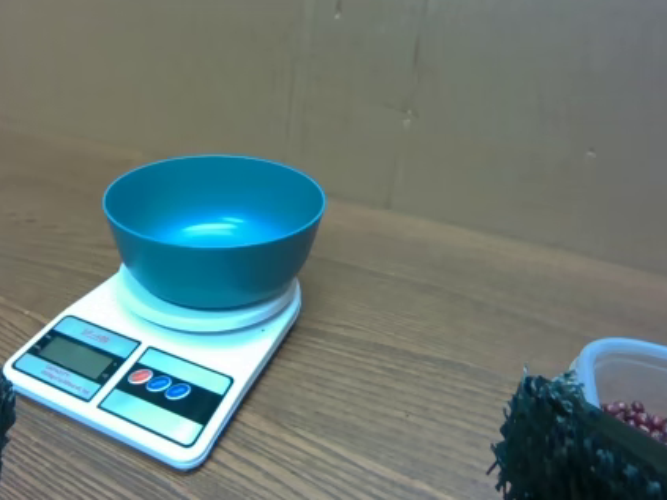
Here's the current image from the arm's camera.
Is the breadth of the round blue bowl smaller than 2 inches? Reply YES or NO. NO
